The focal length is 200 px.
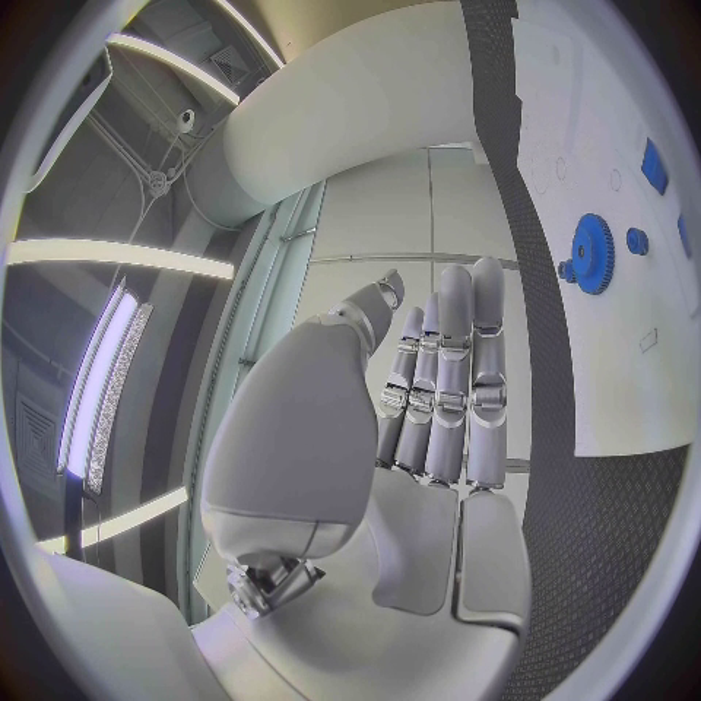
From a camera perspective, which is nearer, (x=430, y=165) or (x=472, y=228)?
(x=472, y=228)

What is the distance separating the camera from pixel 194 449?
1224mm

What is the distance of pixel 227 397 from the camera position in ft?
5.02

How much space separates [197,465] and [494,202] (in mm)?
2724

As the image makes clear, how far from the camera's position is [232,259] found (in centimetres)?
173.0

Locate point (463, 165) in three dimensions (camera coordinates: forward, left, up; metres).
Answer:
(1.178, -0.872, 1.190)

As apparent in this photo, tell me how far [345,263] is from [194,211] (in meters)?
1.56

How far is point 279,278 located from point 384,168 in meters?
1.35

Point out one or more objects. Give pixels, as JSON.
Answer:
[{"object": "blue gear", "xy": [589, 249]}]

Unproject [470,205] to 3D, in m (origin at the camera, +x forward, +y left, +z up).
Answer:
(1.068, -0.788, 0.795)

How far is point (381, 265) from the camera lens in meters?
1.19

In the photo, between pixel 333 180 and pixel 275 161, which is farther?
pixel 333 180

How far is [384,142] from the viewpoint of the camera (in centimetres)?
109.4

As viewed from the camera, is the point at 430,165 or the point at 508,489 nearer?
the point at 508,489

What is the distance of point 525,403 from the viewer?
0.73 metres

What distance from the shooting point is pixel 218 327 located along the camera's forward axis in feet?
4.73

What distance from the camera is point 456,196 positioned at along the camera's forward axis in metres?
1.12

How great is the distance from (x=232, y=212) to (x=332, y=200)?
1000mm
